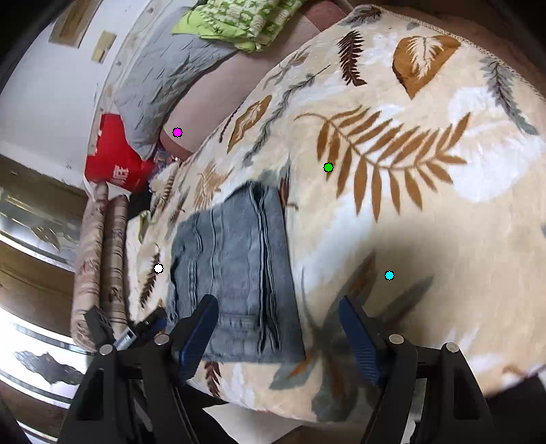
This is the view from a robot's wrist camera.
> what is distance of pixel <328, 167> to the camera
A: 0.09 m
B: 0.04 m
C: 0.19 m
C
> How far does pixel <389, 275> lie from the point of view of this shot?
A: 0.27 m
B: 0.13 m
B
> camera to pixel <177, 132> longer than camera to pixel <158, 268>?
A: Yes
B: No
A
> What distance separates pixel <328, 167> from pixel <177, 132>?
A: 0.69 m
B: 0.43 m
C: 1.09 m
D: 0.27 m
A
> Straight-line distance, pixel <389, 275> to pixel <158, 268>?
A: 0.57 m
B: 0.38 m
A
